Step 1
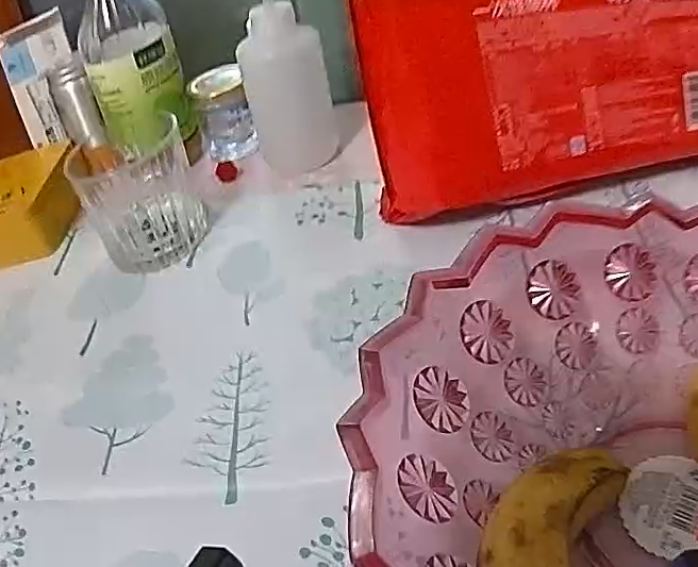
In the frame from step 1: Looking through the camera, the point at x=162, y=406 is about 35.3 cm away.
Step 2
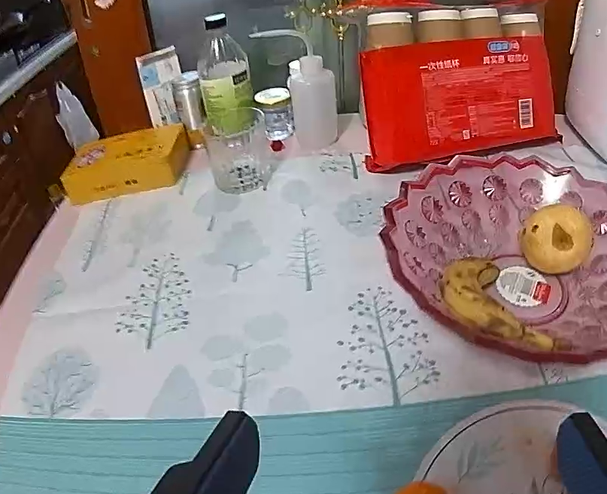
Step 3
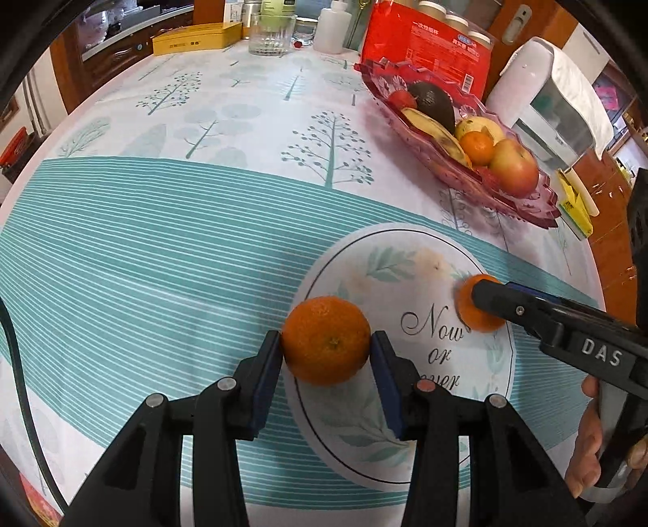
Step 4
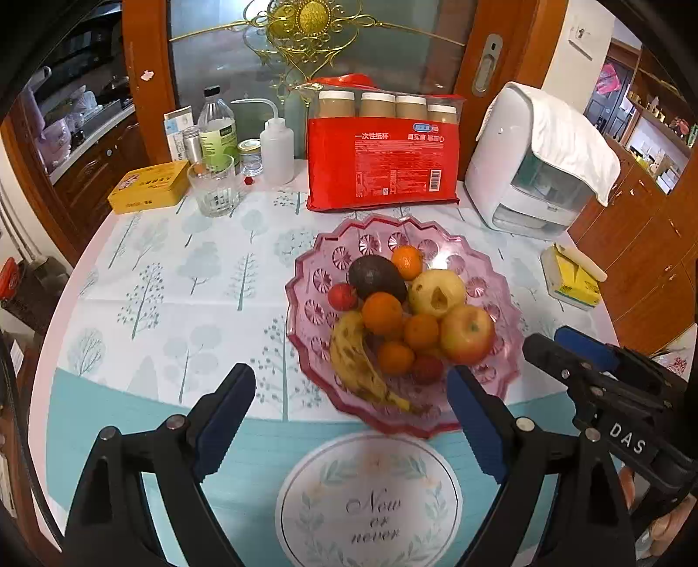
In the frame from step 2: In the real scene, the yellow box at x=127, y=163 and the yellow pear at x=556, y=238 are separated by 54.6 cm, point to point.
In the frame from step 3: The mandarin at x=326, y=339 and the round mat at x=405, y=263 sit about 10.3 cm from each other.
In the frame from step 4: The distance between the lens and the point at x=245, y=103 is 38.3 cm.
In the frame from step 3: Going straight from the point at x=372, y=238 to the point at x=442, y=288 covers 6.8 cm.
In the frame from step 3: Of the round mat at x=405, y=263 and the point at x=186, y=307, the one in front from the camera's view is the point at x=186, y=307.
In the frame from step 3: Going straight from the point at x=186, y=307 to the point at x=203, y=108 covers 22.7 cm.
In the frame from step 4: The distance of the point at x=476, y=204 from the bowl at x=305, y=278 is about 40.8 cm.
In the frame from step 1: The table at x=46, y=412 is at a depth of 36.8 cm.
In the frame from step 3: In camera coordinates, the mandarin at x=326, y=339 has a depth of 10.6 cm.
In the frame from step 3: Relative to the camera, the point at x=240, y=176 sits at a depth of 18.1 cm.
